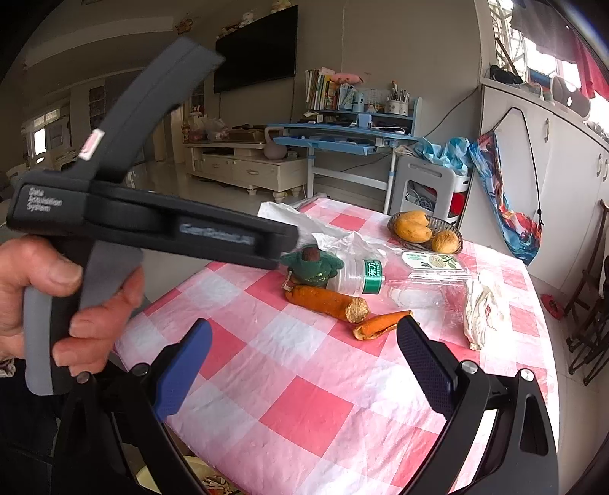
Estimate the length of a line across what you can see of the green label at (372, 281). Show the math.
Physical size ≈ 3.7 cm
Edges: (372, 294), (373, 260)
Apparent size = √((373 − 372)² + (294 − 260)²) = 34 px
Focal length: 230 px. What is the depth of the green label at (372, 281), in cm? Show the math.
Distance = focal length × physical size / apparent size = 230 × 3.7 / 34 = 25.0 cm
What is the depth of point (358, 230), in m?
0.421
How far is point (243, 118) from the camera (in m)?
2.050
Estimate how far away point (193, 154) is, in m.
2.235
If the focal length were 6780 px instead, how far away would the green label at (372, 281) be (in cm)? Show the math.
Distance = focal length × physical size / apparent size = 6780 × 3.7 / 34 = 737.8 cm
